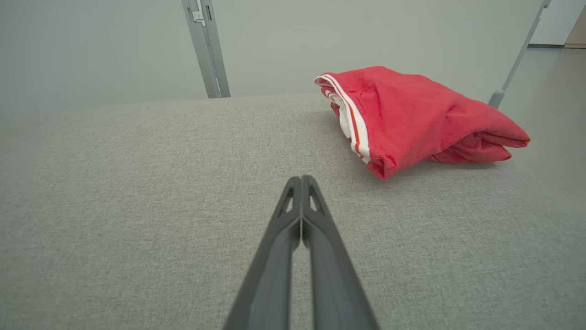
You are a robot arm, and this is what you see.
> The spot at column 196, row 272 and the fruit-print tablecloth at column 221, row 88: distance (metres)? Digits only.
No fruit-print tablecloth visible
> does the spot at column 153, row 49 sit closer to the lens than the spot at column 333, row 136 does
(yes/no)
No
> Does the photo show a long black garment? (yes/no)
No
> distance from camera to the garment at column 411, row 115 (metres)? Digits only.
0.223
